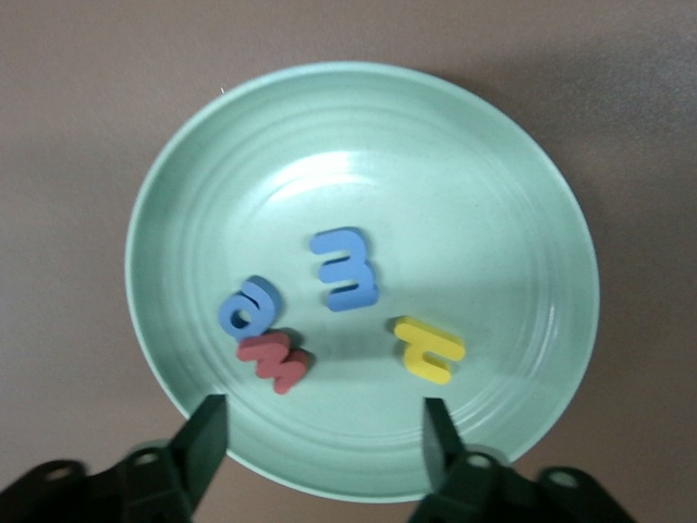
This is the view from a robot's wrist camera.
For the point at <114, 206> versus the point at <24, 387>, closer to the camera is the point at <114, 206>.
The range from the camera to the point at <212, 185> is 7.4 inches.
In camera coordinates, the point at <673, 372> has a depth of 7.5 inches.
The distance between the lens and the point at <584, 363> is 6.5 inches.
